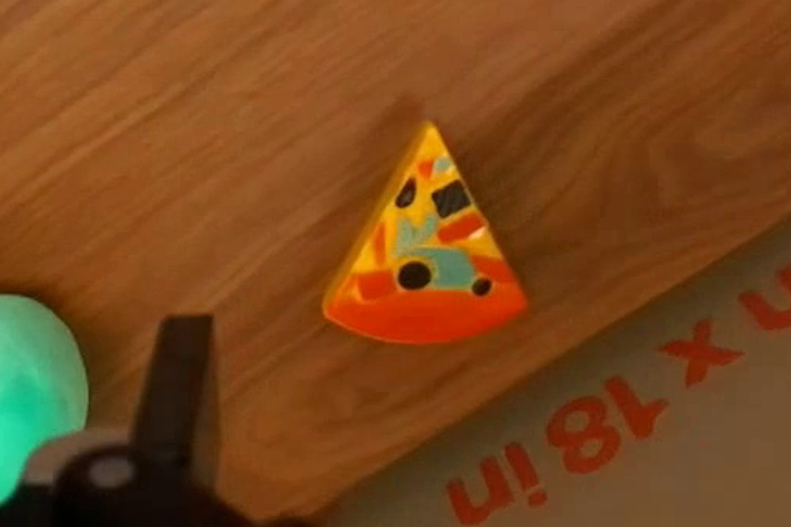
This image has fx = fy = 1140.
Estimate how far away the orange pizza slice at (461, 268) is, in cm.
36.3
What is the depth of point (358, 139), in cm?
34.9
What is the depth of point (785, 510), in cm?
31.4
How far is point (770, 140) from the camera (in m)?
0.355
